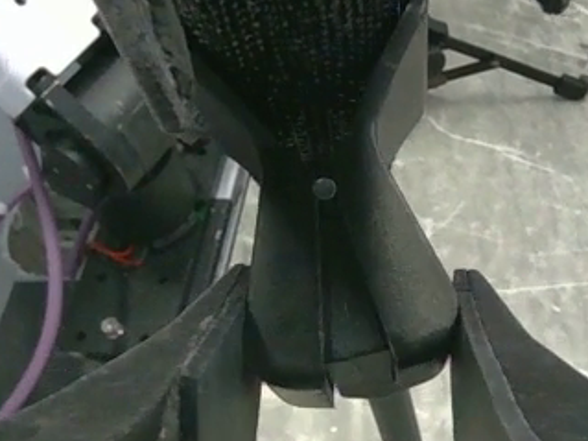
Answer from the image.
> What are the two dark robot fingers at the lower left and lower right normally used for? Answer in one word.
Grasping
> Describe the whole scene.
A large black object with a small round pin in its middle fills the center of the view, between two dark fingers. On the left is some dark machinery with a purple cable running beside it. A pale grey surface with light scratches is visible on the right, with thin black legs near the top.
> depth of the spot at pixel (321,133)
about 13 cm
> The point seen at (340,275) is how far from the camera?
about 13 cm
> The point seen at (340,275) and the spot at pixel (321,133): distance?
about 2 cm
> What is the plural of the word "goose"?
Geese
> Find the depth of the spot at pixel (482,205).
about 50 cm
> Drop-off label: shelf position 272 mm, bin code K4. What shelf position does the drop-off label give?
The label gives a shelf position of 272 mm.
